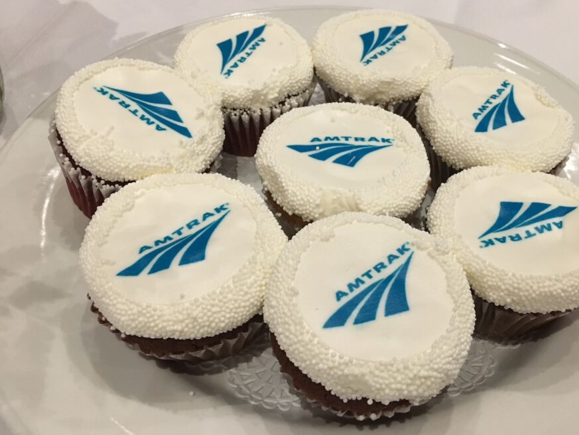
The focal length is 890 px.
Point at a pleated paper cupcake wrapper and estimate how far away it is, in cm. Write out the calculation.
Location: (87, 182)
Edge pixels: (61, 171), (215, 171)
Apparent size = 215 − 61 = 154 px
True size ≈ 6.2 cm
Distance = focal length × true size / apparent size = 890 × 6.2 / 154 = 35.8 cm
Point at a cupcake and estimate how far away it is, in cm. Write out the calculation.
Location: (368, 314)
Edge pixels: (280, 255), (455, 375)
Apparent size = √((455 − 280)² + (375 − 255)²) = 212 px
True size ≈ 7.5 cm
Distance = focal length × true size / apparent size = 890 × 7.5 / 212 = 31.5 cm
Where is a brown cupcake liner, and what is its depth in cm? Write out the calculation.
Location: (190, 346)
Edge pixels: (97, 320), (254, 339)
Apparent size = √((254 − 97)² + (339 − 320)²) = 158 px
True size ≈ 5.7 cm
Distance = focal length × true size / apparent size = 890 × 5.7 / 158 = 32.1 cm
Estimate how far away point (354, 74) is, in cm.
40.6
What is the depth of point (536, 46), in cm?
50.6
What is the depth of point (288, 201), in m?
0.357
